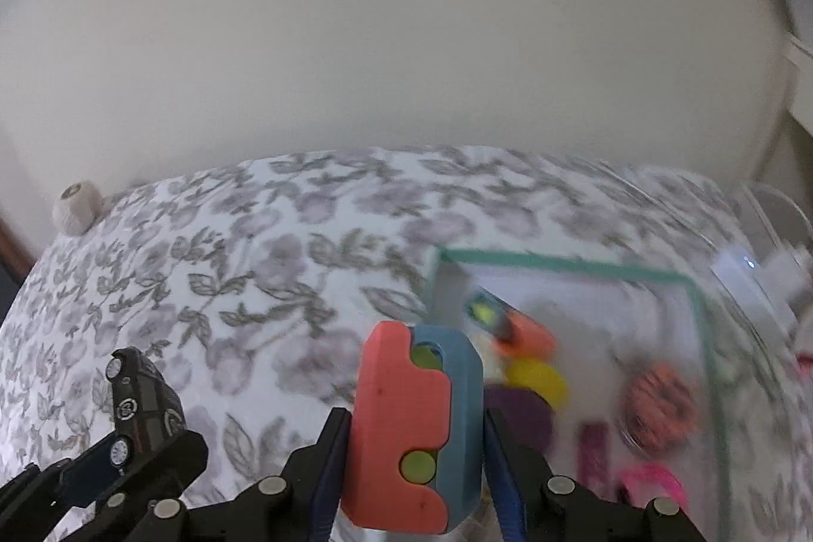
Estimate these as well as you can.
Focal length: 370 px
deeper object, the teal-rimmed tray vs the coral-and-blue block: the teal-rimmed tray
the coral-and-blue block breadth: 41 mm
